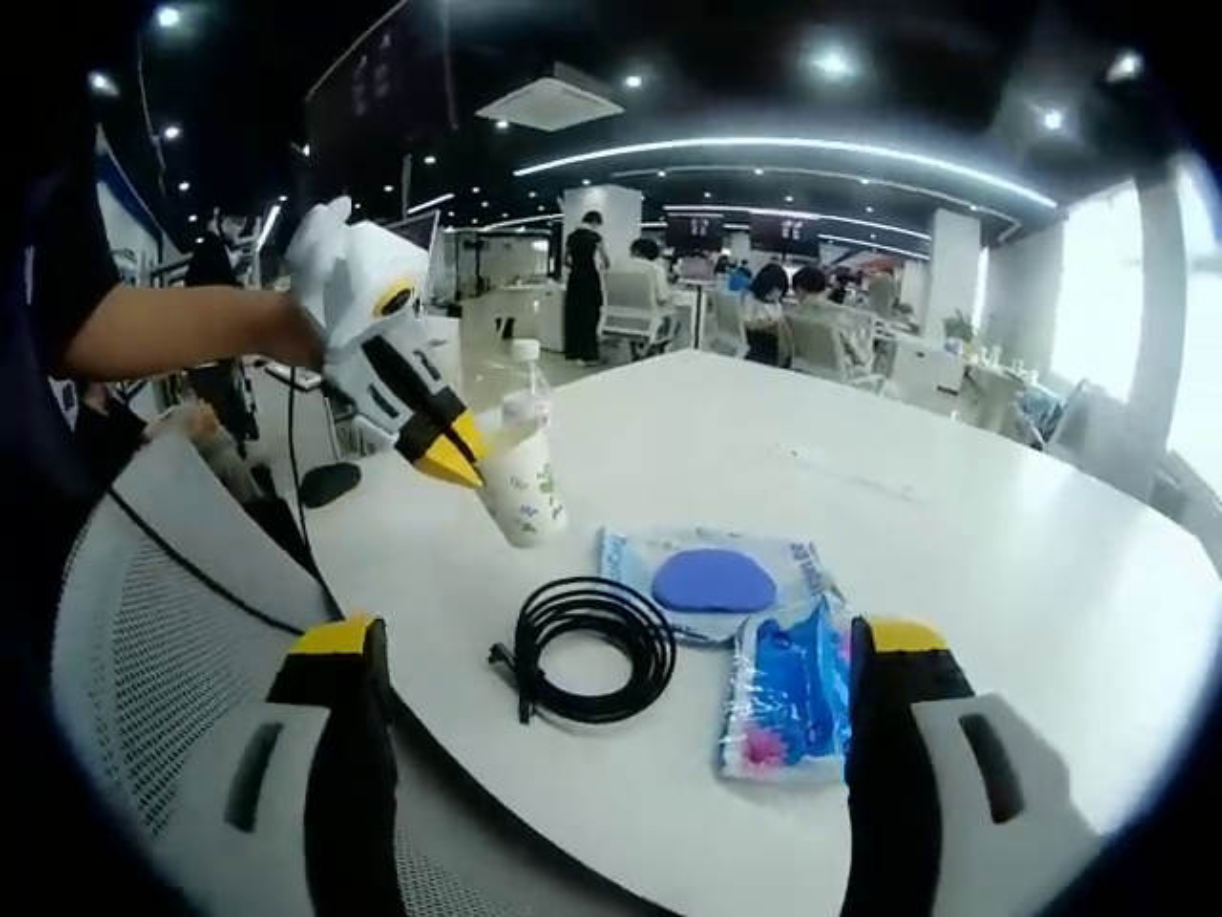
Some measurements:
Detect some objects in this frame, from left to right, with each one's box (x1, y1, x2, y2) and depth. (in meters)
white paper cup: [479, 430, 567, 548], 0.277 m
coiled black cable: [489, 577, 676, 724], 0.291 m
clear plastic bottle: [502, 338, 554, 428], 0.446 m
clear blue plastic package: [598, 527, 834, 646], 0.367 m
white office chair: [600, 271, 678, 359], 2.993 m
blue oval sponge: [653, 548, 777, 613], 0.339 m
white office chair: [705, 290, 748, 359], 2.702 m
clear blue plastic package: [716, 590, 852, 783], 0.207 m
white office chair: [785, 315, 903, 401], 1.982 m
gray mesh chair: [787, 315, 850, 382], 1.992 m
white office chair: [792, 302, 878, 373], 1.867 m

